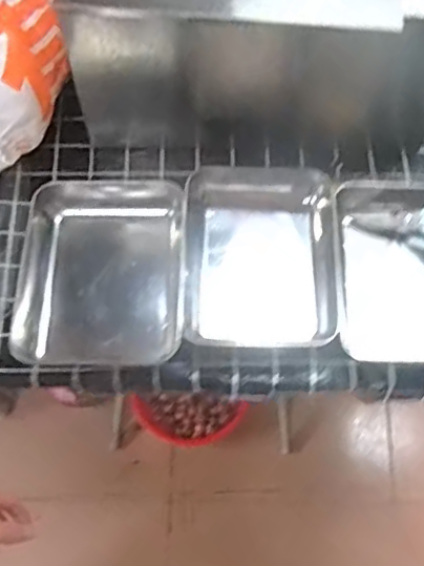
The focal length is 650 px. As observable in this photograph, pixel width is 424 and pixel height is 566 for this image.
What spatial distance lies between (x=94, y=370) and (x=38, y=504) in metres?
0.775

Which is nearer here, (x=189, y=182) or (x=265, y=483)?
(x=189, y=182)

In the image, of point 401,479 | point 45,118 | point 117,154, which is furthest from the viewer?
point 401,479

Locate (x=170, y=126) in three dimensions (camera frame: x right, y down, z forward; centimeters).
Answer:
(-6.1, -23.3, 99.7)

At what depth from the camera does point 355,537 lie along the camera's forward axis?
1.369 m

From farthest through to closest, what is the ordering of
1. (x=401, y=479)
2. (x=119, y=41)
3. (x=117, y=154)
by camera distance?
(x=401, y=479)
(x=117, y=154)
(x=119, y=41)

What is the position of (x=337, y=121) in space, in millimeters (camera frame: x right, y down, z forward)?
(185, -236, 955)

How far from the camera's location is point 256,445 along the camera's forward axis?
1.397m

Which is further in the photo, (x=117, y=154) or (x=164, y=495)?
(x=164, y=495)

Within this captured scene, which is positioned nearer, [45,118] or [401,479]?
[45,118]

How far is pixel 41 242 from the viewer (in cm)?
86.3

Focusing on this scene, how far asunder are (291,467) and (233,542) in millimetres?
204

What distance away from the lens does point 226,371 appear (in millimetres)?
789

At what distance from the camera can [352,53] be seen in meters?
0.949

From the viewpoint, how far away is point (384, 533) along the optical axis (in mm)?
1361

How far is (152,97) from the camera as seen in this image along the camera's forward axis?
97.8 cm

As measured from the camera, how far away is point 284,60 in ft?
3.403

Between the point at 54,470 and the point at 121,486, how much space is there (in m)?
0.154

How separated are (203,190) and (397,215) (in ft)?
0.866

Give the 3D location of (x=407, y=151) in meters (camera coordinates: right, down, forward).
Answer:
(0.285, -0.190, 0.935)

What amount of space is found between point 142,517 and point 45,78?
3.104 feet

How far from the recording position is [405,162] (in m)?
0.930

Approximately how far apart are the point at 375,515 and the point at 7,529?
0.981 meters
